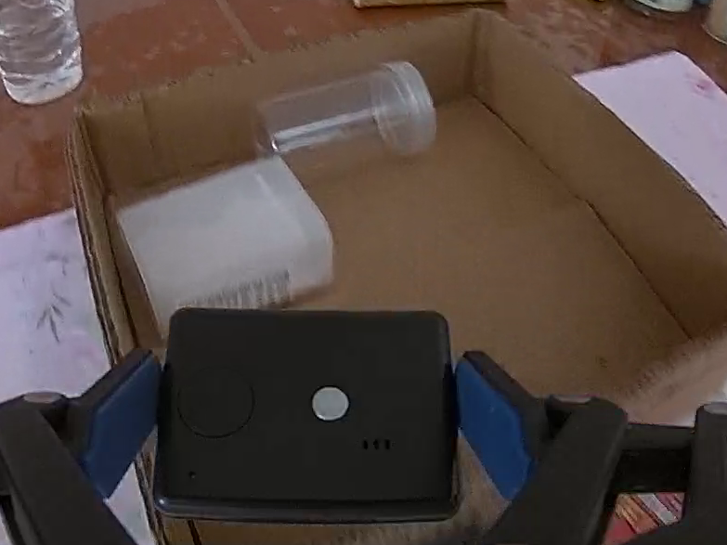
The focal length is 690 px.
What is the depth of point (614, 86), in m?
0.463
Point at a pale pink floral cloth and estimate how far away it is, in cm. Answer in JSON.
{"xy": [712, 143], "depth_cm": 41.8}
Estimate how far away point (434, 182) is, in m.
0.377
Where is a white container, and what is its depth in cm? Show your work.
Location: (232, 240)
Edge pixels: (141, 277), (321, 214)
Apparent size = sqrt((321 - 141)^2 + (277 - 214)^2) = 191 px
Actual size: about 8.2 cm
Depth = focal length * actual size / apparent size = 690 * 8.2 / 191 = 29.6 cm
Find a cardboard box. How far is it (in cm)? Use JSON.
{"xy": [567, 256], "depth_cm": 33.0}
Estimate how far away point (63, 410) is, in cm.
10.4
